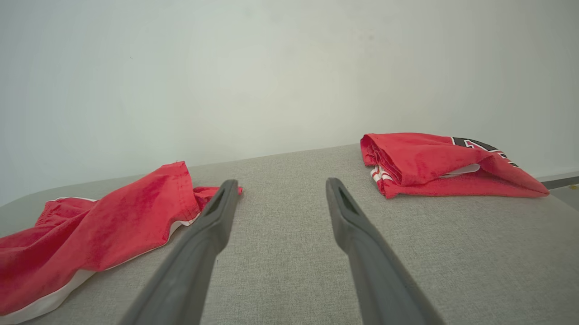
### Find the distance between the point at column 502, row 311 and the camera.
About 0.163 m.

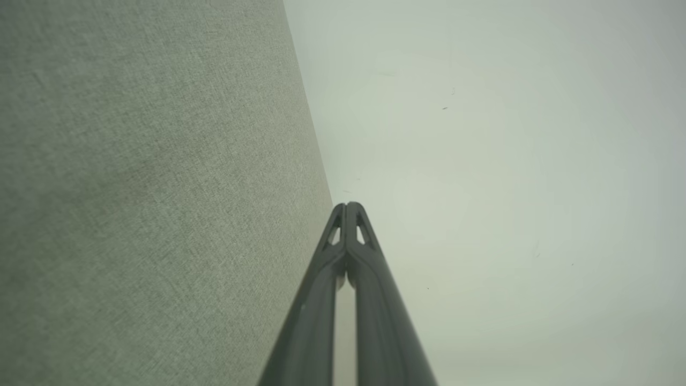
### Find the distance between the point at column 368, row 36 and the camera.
About 0.422 m.

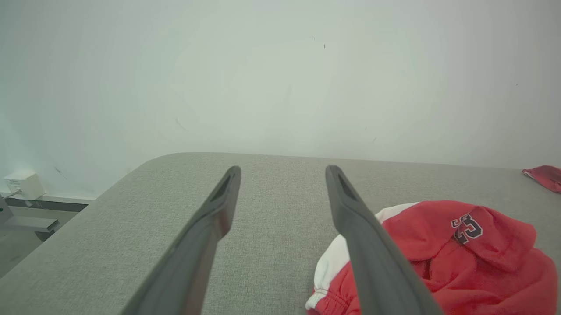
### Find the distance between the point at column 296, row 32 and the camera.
About 0.533 m.

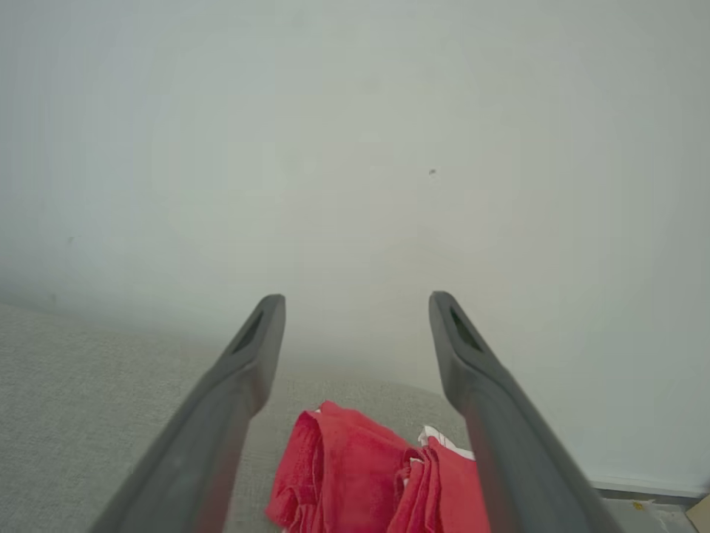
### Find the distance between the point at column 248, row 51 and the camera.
About 0.363 m.

